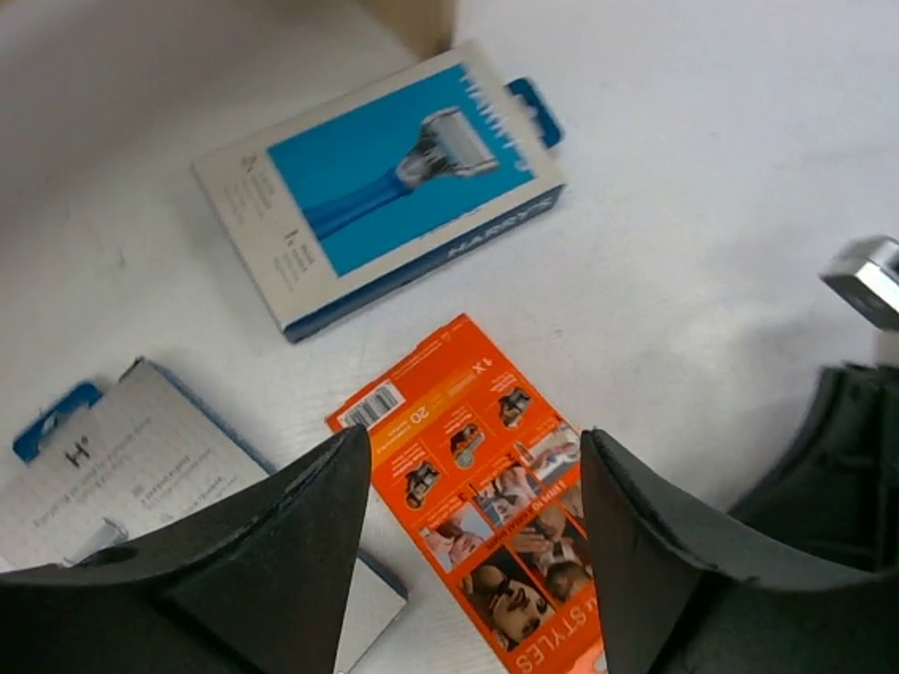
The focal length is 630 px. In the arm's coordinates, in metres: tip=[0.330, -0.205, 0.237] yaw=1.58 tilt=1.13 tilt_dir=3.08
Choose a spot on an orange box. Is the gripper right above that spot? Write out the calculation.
Orange box: pixel (475, 458)
Going straight down, the gripper lands at: (444, 480)
Error right in the picture: about 0.015 m
Error up in the picture: about 0.011 m
Picture right, in the arm's axes = (cos(yaw), sin(yaw)) = (cos(1.58), sin(1.58)) = (-0.009, 1.000)
Picture up, in the arm's axes = (-sin(yaw), cos(yaw)) = (-1.000, -0.009)
Move = error right * picture right + error up * picture up = 0.015 * (-0.009, 1.000) + 0.011 * (-1.000, -0.009) = (-0.011, 0.015) m
New position = tip + move = (0.330, -0.205) + (-0.011, 0.015) = (0.319, -0.190) m
Length of the move = sqrt((-0.011)^2 + 0.015^2) = 0.019 m
Lined up (within 0.02 m)? 0.019 < 0.02, so yes
